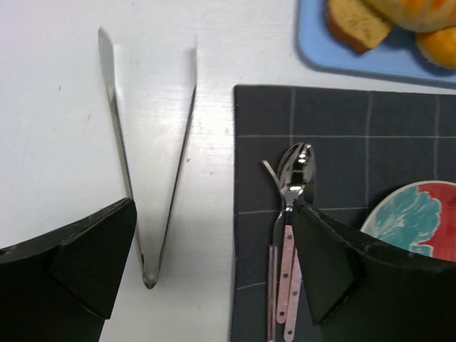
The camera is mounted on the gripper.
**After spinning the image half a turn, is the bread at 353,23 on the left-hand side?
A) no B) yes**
B

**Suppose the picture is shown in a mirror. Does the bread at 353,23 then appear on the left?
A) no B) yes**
B

